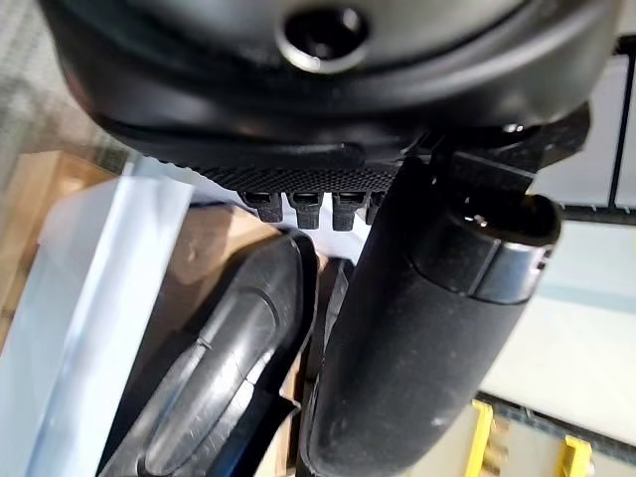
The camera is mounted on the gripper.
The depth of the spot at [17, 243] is 15 inches.
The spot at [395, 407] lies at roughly 3 inches from the camera.
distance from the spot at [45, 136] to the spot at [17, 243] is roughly 6 inches
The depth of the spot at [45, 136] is 17 inches.
